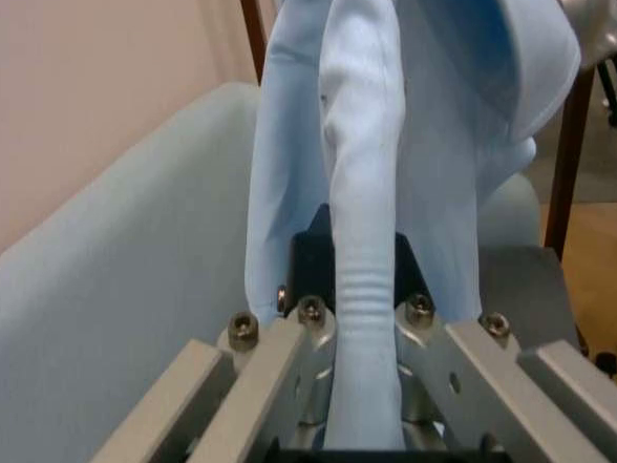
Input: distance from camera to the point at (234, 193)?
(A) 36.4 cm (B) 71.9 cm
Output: B
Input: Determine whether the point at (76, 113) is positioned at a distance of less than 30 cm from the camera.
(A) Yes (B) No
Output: B
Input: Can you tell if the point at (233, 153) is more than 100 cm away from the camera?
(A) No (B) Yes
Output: A
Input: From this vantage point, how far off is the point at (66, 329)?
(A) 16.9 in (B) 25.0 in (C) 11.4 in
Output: A
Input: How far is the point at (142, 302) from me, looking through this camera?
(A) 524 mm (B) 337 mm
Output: A
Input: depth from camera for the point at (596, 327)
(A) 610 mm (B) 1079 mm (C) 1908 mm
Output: B
